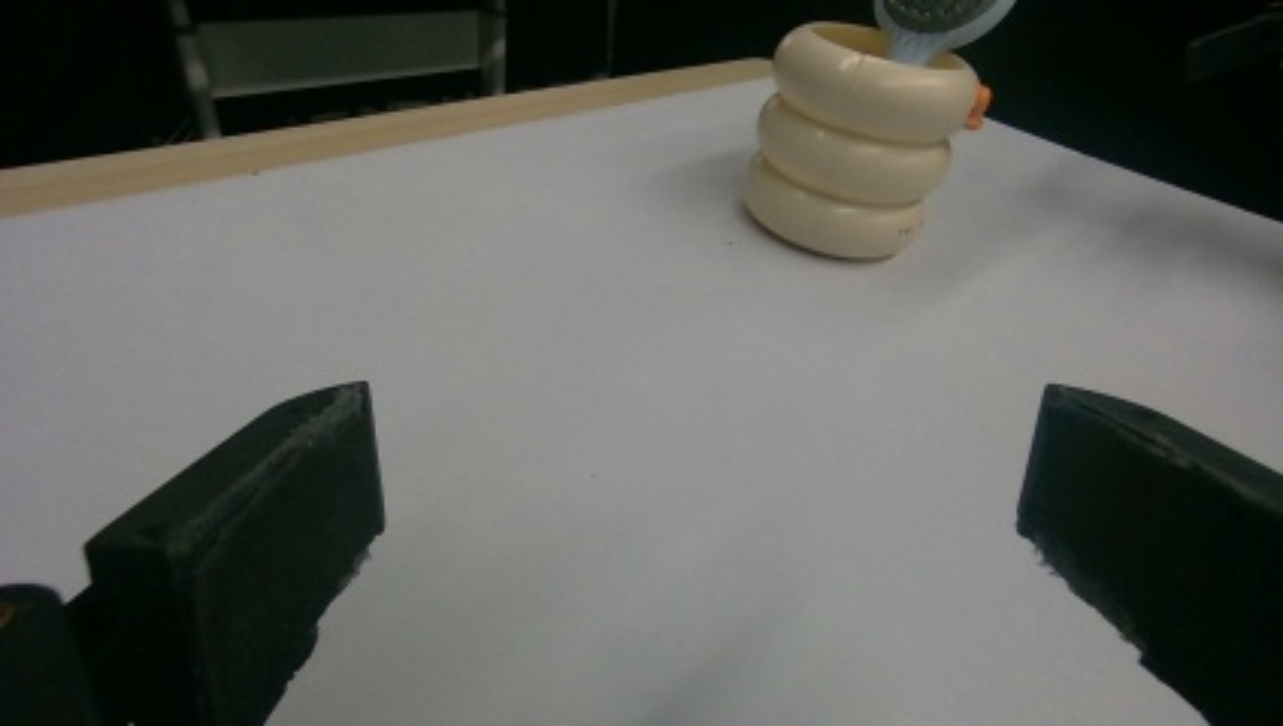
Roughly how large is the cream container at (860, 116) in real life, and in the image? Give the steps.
Actual size ≈ 9.3 cm
Edges: (828, 251), (886, 60)
Apparent size = √((886 − 828)² + (251 − 60)²) = 200 px
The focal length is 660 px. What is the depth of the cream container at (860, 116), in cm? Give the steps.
Depth = focal length × actual size / apparent size = 660 × 9.3 / 200 = 30.7 cm
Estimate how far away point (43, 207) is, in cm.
31.7
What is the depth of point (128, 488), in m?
0.184
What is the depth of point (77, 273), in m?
0.251
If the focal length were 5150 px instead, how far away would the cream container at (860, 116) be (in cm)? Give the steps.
Depth = focal length × actual size / apparent size = 5150 × 9.3 / 200 = 239.5 cm
